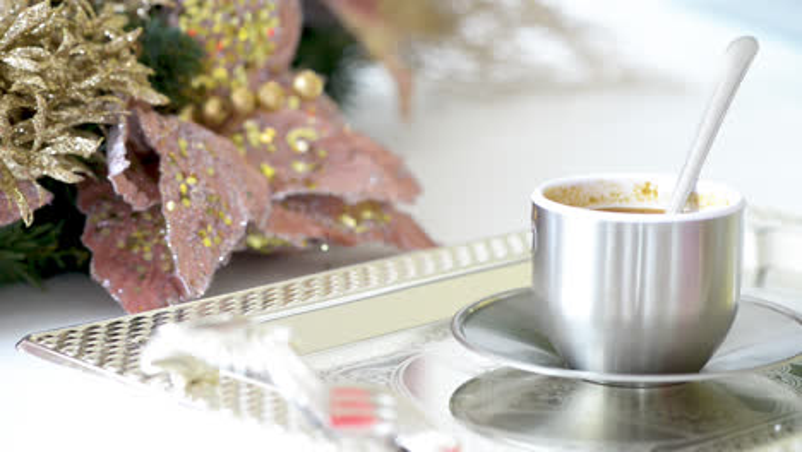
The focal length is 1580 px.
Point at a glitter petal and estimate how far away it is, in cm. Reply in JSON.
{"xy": [203, 196], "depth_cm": 62.4}
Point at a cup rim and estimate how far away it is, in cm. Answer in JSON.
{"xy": [636, 218], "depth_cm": 49.6}
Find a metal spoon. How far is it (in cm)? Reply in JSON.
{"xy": [713, 117], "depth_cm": 53.1}
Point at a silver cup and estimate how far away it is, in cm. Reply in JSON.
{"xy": [634, 273], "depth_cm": 50.0}
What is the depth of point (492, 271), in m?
0.640
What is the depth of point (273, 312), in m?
0.586
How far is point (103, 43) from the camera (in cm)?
62.6
